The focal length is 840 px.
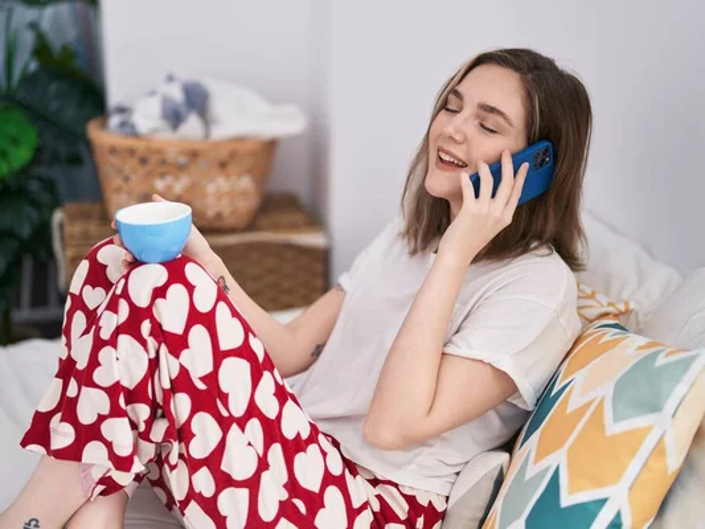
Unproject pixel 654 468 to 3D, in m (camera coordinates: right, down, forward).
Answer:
(0.34, 0.23, 0.95)

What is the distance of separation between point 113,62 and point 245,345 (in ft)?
5.83

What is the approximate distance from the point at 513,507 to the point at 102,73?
2.53 meters

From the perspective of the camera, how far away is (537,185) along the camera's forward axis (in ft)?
4.17

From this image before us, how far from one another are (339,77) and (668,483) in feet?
5.72

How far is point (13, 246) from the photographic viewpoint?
2.52m

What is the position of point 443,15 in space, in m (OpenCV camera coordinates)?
(0.24, -0.65, 2.21)

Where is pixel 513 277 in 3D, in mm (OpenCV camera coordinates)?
(234, 18, 1228)

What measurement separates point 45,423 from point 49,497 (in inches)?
3.7

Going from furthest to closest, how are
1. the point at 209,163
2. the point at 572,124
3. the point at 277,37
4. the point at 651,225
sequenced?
the point at 277,37, the point at 209,163, the point at 651,225, the point at 572,124

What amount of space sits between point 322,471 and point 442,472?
0.19 meters

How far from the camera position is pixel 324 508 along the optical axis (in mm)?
1142

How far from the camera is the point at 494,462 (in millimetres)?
1180

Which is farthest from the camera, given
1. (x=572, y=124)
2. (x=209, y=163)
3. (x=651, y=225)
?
(x=209, y=163)

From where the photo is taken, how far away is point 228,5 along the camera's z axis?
2.67 m

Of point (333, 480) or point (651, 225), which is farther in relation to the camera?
point (651, 225)

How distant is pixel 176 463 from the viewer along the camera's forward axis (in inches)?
42.9

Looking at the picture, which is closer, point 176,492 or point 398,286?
point 176,492

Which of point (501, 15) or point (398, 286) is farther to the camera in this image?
point (501, 15)

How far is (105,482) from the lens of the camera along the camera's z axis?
1.06 metres

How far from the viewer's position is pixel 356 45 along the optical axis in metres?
2.44

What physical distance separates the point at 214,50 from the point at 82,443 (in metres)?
1.89

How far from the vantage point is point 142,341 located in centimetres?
103
